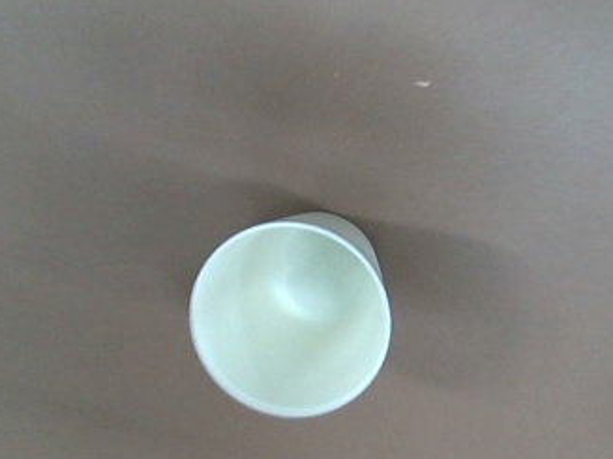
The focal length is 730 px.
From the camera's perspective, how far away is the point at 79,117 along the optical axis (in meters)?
0.357

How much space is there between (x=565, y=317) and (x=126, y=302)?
8.50 inches

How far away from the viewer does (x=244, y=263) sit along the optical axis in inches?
12.37

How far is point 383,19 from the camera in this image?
32.4cm

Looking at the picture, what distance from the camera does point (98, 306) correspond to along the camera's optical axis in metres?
0.374

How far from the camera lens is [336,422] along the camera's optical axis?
36.4cm

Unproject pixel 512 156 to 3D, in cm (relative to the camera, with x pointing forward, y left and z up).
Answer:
(32.5, -9.4, 3.3)

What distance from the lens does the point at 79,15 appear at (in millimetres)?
348

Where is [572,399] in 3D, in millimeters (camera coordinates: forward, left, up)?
(341, -129, -83)

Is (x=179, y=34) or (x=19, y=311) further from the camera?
(x=19, y=311)

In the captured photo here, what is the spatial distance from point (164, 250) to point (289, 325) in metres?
0.073

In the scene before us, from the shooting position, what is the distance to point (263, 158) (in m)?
0.345

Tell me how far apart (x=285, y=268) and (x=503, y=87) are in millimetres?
132

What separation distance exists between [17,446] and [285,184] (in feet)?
0.684

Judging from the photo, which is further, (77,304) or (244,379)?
(77,304)

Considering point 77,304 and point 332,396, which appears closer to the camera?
point 332,396

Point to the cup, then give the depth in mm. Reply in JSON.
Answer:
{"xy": [287, 319], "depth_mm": 351}

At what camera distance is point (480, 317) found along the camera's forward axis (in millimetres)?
342
